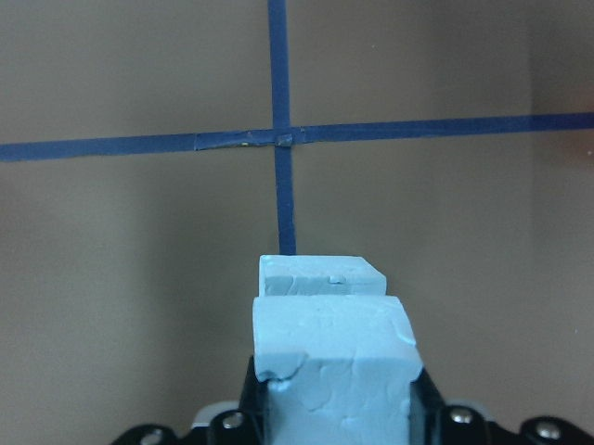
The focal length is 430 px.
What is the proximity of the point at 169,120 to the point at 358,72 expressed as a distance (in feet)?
0.367

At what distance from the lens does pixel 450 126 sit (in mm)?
256

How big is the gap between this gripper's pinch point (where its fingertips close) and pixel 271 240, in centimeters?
11.1

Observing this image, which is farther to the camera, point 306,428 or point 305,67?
point 305,67

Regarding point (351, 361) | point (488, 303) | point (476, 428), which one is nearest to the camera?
point (476, 428)

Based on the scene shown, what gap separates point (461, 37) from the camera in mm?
251

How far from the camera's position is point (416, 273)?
26.4 cm

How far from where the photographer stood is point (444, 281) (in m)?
0.266

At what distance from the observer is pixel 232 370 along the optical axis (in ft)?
0.861

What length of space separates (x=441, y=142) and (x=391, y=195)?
0.142ft

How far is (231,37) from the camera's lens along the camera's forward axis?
9.54 inches

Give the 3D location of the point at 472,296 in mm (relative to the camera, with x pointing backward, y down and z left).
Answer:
(-268, 45, -108)

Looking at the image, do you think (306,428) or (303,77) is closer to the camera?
(306,428)

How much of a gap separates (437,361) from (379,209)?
0.104m

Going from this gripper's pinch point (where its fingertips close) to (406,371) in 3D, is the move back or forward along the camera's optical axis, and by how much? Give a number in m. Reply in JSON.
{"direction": "back", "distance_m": 0.022}

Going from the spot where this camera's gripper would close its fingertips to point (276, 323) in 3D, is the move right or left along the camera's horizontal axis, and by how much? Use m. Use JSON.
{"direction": "left", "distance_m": 0.021}

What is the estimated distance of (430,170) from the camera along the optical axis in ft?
0.846

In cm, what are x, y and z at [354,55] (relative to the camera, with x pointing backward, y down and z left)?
(-24.8, -9.7, -3.1)

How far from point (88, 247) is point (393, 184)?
0.182 m

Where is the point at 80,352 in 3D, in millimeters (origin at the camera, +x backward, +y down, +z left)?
(-255, 76, 130)

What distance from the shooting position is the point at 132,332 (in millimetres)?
256

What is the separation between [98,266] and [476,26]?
10.27 inches

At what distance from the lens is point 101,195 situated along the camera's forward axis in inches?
9.70

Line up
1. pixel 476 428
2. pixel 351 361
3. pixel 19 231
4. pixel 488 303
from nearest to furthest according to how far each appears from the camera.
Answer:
1. pixel 476 428
2. pixel 351 361
3. pixel 19 231
4. pixel 488 303

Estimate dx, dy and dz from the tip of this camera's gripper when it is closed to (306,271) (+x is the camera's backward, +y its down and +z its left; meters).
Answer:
(-0.066, -0.033, 0.009)

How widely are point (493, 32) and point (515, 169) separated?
0.081m
